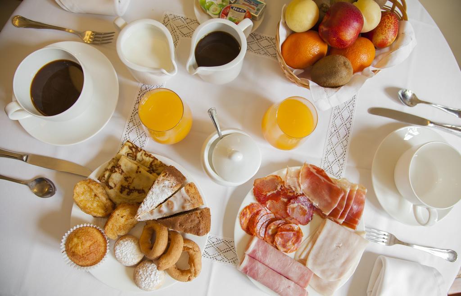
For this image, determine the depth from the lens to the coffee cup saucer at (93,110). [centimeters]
Approximately 51.9 cm.

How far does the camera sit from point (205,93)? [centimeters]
Point (205,93) sits about 55.6 cm away.

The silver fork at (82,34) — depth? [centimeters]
Roughly 55.1 cm from the viewpoint.

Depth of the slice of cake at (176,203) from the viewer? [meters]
Maybe 0.491 m.

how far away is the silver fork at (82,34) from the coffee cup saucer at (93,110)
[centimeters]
Close to 13.8 cm.

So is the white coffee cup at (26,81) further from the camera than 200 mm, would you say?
Yep

